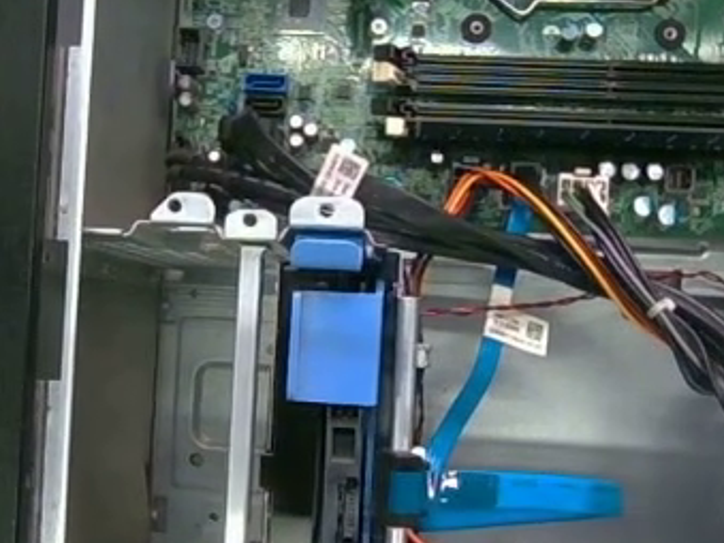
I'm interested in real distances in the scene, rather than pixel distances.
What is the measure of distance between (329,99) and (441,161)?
0.05m

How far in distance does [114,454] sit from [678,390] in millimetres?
225

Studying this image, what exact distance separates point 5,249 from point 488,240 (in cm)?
15.1

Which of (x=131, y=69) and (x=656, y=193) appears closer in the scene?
(x=131, y=69)

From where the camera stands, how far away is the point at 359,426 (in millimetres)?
202

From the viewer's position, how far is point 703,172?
0.34m

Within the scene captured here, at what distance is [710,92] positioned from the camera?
333 mm

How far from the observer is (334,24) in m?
0.35

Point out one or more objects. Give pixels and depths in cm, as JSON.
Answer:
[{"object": "disk", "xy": [340, 332], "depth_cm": 19.9}]

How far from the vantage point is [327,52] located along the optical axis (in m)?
0.35

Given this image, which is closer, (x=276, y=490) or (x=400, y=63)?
(x=276, y=490)

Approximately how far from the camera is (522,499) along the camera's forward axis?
177 mm

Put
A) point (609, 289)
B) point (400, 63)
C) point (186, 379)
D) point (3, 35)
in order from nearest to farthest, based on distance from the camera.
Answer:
point (3, 35) → point (609, 289) → point (400, 63) → point (186, 379)

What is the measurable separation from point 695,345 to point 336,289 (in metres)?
0.14

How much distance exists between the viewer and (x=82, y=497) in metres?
0.25

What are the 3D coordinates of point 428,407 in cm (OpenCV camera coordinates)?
(2.7, 5.7, 35.3)

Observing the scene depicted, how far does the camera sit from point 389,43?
1.133 ft

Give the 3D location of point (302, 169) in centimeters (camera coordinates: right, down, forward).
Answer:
(-2.0, -3.3, 27.7)
